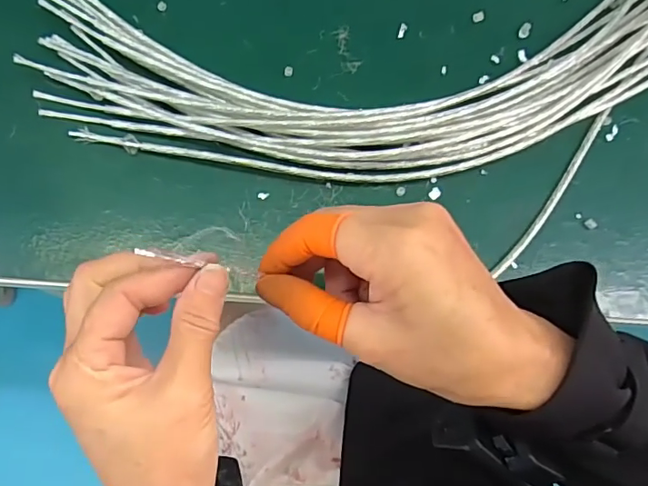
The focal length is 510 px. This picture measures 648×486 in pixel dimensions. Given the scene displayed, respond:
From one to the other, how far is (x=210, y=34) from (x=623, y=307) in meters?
0.324

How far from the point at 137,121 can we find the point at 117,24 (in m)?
0.062

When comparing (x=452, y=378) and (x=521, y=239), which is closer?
(x=452, y=378)

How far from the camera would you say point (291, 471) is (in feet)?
1.507

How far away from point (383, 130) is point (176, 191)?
0.137 metres

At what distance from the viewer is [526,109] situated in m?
0.359

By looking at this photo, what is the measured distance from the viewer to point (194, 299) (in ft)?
0.688

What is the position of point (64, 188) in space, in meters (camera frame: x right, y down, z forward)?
(-0.164, -0.034, 0.309)

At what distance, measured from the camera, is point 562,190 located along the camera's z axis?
0.366 metres

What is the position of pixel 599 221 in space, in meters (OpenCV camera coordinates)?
(0.179, -0.012, 0.367)

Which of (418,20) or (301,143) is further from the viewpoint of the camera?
(418,20)

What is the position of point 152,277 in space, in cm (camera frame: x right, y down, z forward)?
(-7.3, 1.5, 20.6)

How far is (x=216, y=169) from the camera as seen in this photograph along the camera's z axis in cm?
32.9

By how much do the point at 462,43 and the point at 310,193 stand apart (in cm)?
15.4

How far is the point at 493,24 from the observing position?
1.279 feet

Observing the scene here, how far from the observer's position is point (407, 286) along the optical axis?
19.9 cm

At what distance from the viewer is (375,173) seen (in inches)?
13.49

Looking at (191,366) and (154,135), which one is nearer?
(191,366)

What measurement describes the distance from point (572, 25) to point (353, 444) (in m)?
0.356

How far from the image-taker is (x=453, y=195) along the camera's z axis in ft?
1.165

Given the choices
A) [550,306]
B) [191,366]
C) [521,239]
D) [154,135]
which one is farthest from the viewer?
[521,239]

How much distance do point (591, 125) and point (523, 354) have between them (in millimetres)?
229

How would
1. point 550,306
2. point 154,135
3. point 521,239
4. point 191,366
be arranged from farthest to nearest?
point 521,239 > point 154,135 > point 550,306 > point 191,366
